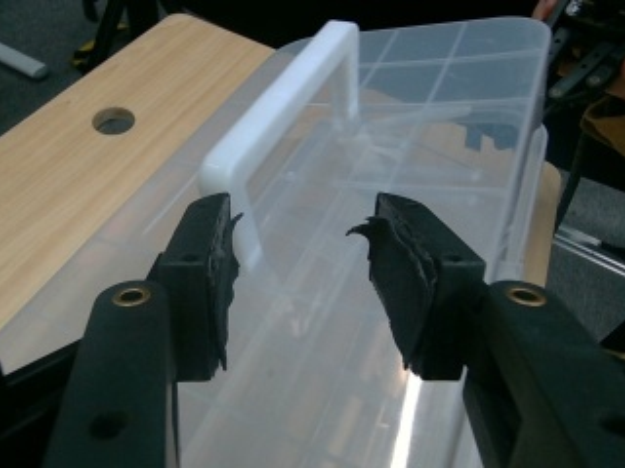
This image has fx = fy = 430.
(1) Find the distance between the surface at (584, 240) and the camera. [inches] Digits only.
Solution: 53.5
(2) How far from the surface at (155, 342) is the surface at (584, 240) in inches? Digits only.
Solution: 61.0
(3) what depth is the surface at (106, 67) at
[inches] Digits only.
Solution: 21.2
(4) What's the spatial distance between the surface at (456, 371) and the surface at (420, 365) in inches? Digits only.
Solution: 0.3
